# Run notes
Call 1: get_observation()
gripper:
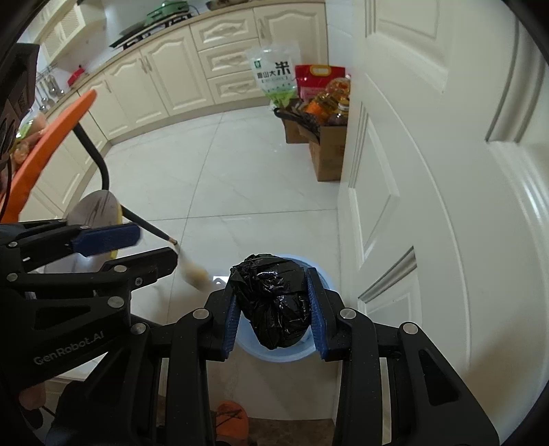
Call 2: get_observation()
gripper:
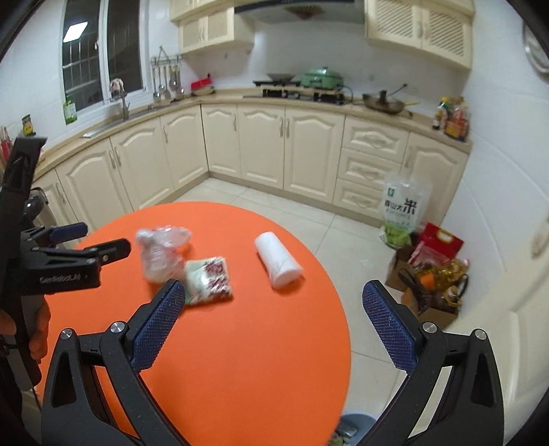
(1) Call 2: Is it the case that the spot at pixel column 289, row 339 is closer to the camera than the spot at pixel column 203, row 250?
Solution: Yes.
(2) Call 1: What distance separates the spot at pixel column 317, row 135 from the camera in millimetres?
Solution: The spot at pixel column 317, row 135 sits about 761mm away.
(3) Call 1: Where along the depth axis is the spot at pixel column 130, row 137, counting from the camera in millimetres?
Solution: I'd estimate 1514mm.
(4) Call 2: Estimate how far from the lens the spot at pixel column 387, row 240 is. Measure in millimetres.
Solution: 1297mm from the camera.
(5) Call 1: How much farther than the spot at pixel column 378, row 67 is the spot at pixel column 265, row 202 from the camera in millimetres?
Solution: The spot at pixel column 265, row 202 is 701mm farther back.
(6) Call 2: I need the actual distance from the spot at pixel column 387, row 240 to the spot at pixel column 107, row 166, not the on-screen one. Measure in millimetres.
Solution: Estimated: 1916mm.
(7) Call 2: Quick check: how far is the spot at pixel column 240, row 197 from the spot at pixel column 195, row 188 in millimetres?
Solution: It's about 477mm.
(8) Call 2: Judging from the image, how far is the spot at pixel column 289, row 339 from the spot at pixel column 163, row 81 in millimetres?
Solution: Best guess: 2360mm.
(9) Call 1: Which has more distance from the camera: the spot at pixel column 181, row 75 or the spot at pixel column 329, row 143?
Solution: The spot at pixel column 181, row 75, it's more distant.
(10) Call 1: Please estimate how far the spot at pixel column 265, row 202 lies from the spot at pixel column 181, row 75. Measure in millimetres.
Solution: Looks like 1133mm.
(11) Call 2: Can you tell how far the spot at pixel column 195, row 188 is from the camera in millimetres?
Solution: Looks like 1844mm.
